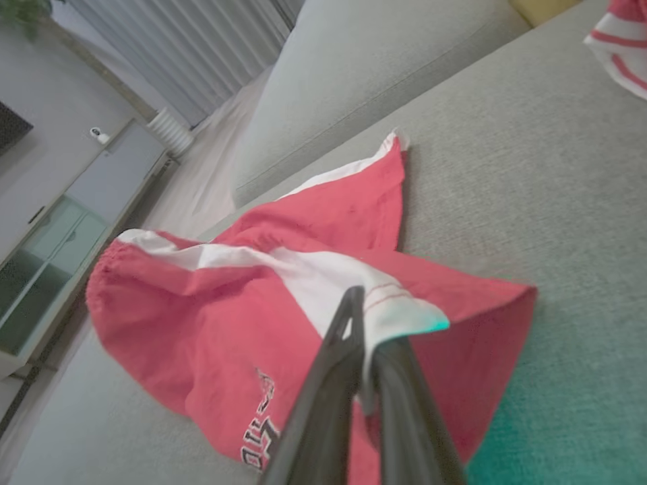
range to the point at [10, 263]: 1.9 m
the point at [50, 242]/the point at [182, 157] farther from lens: The point at [182, 157]
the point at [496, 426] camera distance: 0.1 m
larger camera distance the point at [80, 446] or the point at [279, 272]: The point at [80, 446]
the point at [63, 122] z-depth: 2.8 m
